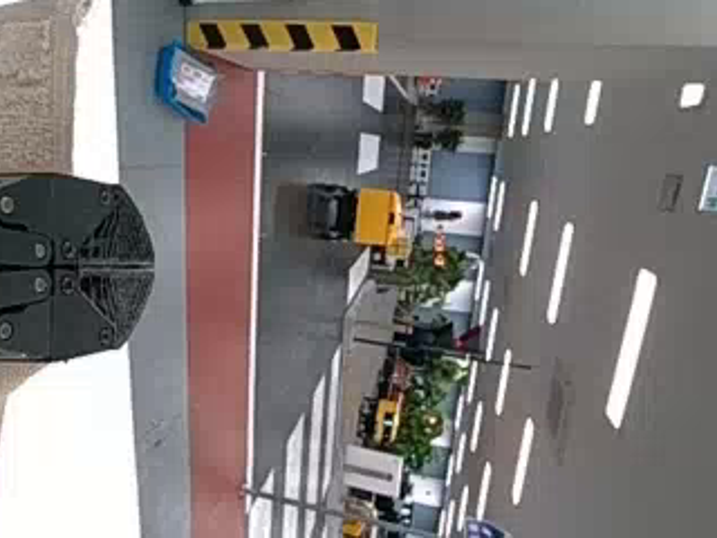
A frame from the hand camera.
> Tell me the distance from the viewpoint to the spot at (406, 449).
Approximately 10.06 metres
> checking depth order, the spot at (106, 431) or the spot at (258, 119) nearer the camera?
The spot at (106, 431)
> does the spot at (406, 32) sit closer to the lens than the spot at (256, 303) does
Yes
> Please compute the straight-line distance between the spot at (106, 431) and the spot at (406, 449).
Approximately 10.28 metres
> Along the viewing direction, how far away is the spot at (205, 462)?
Approximately 2.68 metres
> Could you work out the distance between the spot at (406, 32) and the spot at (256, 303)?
Approximately 2.02 metres
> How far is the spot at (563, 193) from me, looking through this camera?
Approximately 6.53 metres
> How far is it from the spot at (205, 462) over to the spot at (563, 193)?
Approximately 5.61 metres
